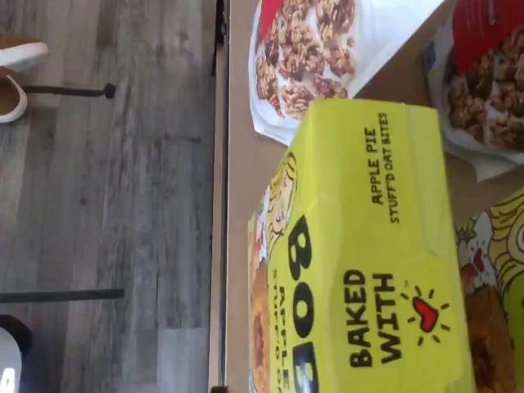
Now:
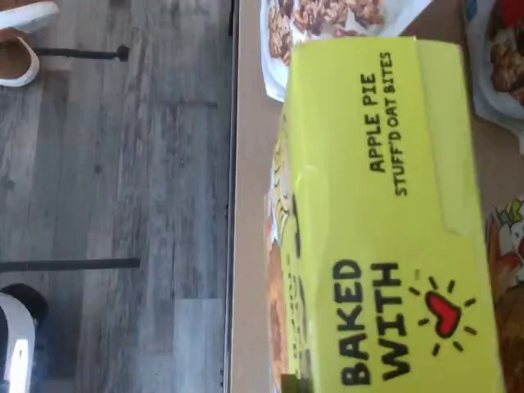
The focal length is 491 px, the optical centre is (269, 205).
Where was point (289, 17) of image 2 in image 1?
[275, 66]
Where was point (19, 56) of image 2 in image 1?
[6, 93]
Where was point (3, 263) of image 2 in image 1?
out of view
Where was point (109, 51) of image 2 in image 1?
[96, 89]
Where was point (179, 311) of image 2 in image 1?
[163, 341]
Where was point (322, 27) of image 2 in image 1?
[304, 75]
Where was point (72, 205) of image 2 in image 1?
[57, 237]
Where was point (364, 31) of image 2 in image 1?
[338, 79]
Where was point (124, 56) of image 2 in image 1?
[111, 94]
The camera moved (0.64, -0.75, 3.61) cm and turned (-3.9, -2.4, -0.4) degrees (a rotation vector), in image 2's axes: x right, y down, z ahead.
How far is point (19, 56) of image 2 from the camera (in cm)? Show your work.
In image 1: (6, 93)
Lens distortion: small
Without the rotation = (6, 93) rotated by (3.9, 2.4, 0.4) degrees = (28, 58)
Parallax in x = 28 − 19 = 9 px, too small to triangulate
Depth ≈ 103.2 cm
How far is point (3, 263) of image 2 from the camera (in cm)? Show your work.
In image 1: out of view, so can't triangulate
Depth ≈ 95.5 cm
